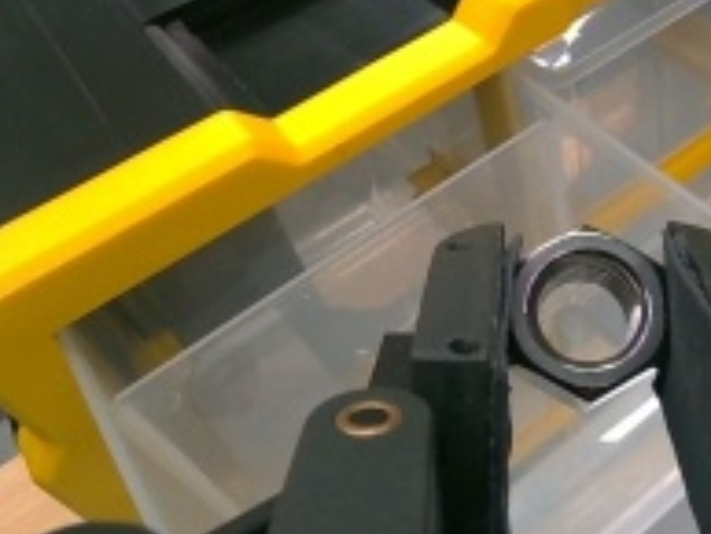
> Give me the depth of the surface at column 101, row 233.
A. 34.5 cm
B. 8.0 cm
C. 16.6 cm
C
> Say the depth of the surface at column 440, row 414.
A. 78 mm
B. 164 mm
A
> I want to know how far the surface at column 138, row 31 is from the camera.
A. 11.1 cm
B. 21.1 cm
B
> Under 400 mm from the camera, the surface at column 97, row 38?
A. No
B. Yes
B
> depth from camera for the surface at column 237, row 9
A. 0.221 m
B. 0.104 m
A
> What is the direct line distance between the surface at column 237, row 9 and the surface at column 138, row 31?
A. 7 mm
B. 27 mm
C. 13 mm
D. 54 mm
B
